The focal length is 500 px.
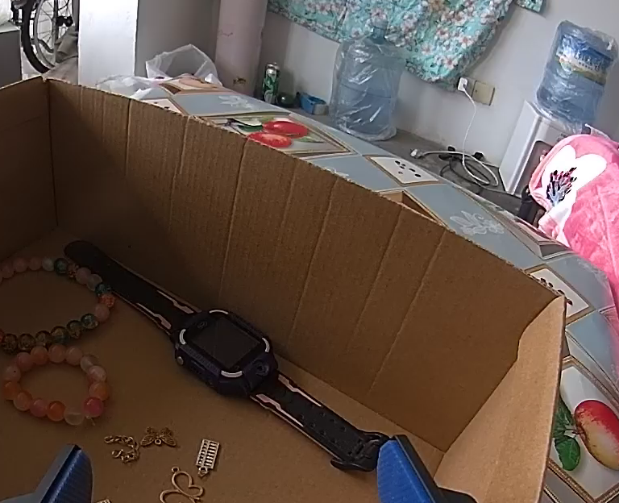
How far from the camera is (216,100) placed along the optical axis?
63.8 centimetres

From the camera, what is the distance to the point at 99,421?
22.3 centimetres

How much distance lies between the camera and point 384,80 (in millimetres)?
1968

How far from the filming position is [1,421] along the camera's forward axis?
8.12 inches

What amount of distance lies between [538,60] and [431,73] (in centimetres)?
48.2

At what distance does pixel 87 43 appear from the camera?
1.779 metres

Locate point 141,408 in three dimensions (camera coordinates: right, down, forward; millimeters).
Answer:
(-86, 80, 237)

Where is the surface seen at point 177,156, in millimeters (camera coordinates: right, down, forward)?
(-70, -53, 262)

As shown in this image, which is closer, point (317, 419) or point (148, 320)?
point (317, 419)

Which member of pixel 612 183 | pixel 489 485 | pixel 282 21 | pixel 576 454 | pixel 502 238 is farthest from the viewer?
pixel 282 21

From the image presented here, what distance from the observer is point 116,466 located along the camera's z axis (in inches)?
8.11

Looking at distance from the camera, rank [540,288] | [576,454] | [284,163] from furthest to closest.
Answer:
[576,454], [284,163], [540,288]

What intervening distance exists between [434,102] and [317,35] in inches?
23.18

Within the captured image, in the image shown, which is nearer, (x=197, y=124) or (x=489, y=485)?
(x=489, y=485)

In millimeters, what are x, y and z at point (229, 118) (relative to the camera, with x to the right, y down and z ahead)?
(-92, -162, 584)

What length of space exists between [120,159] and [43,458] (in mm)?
176

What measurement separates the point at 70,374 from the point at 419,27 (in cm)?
210.7

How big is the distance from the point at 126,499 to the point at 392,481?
0.487 ft

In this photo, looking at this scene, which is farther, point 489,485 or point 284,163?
point 284,163

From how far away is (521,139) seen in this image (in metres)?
1.916

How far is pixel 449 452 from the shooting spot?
246mm

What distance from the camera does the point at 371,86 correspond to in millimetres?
1976

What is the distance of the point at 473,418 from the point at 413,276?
0.083 m
